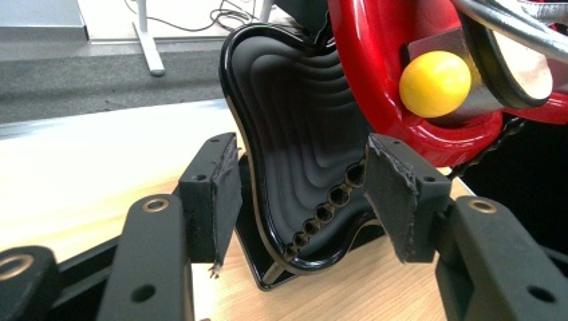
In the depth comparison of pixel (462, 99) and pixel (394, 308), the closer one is pixel (462, 99).
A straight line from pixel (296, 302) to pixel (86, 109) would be 50 in long.
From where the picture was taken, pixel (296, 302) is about 15 in away.
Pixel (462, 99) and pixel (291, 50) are 11 in apart.
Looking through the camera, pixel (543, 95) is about 5 in away.
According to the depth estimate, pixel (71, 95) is 49 in from the camera.
